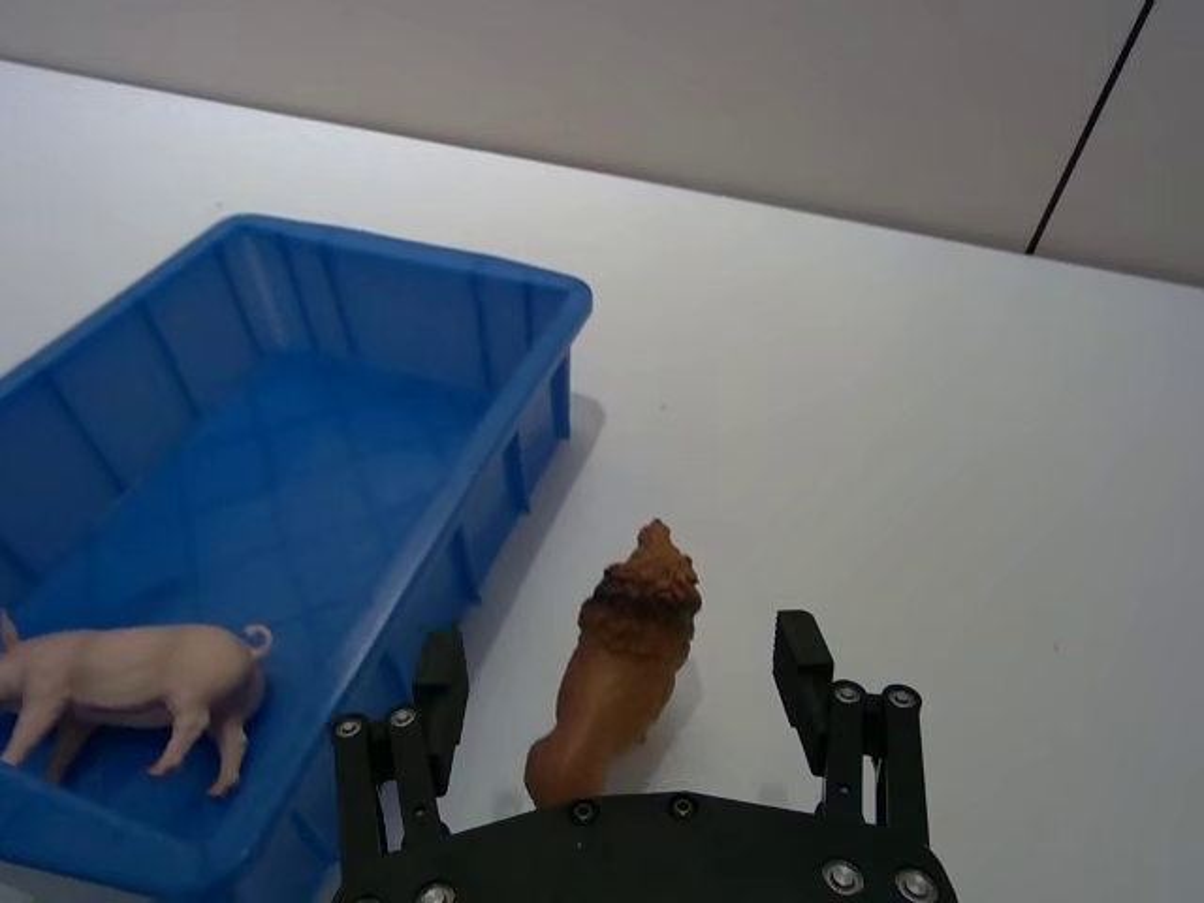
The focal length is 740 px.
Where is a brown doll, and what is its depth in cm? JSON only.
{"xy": [621, 666], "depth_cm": 20.4}
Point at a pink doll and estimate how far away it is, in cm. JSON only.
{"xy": [130, 683], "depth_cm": 22.0}
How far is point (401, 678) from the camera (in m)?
0.221
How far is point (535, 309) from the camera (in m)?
0.314
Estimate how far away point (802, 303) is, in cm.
41.9
